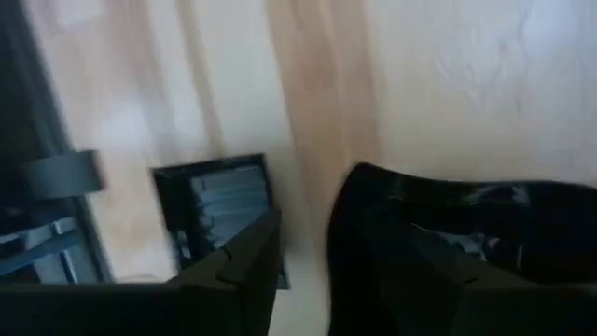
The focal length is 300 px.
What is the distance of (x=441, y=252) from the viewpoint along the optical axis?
0.072 m

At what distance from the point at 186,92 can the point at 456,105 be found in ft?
0.403

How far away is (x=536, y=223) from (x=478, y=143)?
3.4cm

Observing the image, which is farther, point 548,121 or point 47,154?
point 47,154

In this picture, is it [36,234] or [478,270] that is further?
[36,234]

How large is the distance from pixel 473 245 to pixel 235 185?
10.2 centimetres

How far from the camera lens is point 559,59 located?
98mm

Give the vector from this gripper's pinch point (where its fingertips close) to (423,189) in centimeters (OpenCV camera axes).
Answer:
(3.8, -1.1, 0.7)

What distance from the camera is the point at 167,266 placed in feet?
0.586

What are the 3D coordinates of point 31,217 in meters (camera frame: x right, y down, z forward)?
(-0.178, 0.032, 0.198)

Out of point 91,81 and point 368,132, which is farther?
point 91,81

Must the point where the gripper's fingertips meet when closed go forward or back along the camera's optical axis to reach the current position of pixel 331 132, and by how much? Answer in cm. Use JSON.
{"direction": "forward", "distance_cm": 2.0}

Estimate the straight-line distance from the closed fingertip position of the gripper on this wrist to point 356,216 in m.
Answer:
0.023

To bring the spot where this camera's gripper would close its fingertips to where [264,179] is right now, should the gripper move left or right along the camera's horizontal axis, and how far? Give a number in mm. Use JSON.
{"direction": "left", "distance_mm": 27}

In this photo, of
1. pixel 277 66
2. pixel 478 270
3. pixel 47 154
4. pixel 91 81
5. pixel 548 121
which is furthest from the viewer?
pixel 47 154

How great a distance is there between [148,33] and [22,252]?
0.571 feet

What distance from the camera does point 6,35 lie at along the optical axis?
18.7 centimetres

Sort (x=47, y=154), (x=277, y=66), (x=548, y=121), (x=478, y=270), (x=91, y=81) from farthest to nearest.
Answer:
(x=47, y=154) → (x=91, y=81) → (x=277, y=66) → (x=548, y=121) → (x=478, y=270)

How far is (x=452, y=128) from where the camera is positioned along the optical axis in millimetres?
113

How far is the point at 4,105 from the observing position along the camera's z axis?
19.4 centimetres

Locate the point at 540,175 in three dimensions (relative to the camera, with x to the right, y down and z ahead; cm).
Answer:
(8.6, 0.2, 10.6)

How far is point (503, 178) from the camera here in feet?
0.362

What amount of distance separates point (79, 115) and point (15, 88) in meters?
0.055

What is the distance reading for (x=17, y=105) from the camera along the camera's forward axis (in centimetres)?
19.3

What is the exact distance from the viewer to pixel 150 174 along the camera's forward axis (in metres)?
0.169

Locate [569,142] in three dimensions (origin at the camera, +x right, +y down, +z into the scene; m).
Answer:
(0.092, -0.009, 0.102)

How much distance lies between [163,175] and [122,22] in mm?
85
